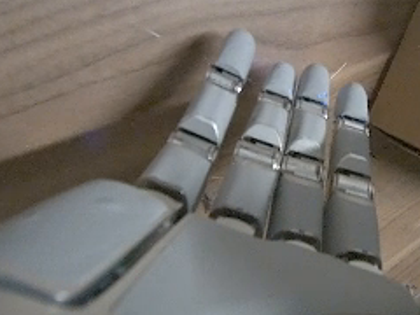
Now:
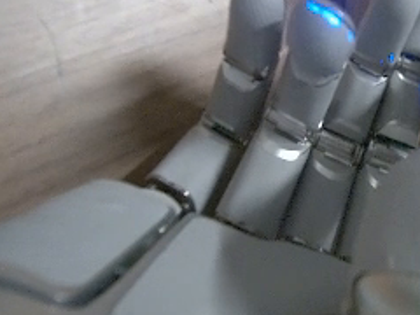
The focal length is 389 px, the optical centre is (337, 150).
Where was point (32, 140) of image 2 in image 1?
out of view
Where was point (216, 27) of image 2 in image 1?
out of view
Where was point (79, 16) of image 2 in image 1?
out of view
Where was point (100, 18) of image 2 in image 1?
out of view
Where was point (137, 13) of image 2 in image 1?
out of view
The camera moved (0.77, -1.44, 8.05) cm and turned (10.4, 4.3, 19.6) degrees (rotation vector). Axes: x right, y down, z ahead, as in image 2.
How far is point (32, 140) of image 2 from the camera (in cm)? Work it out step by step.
In image 1: out of view, so can't triangulate
Depth ≈ 10.6 cm
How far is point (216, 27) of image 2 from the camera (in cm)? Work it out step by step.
In image 1: out of view, so can't triangulate
Depth ≈ 14.5 cm
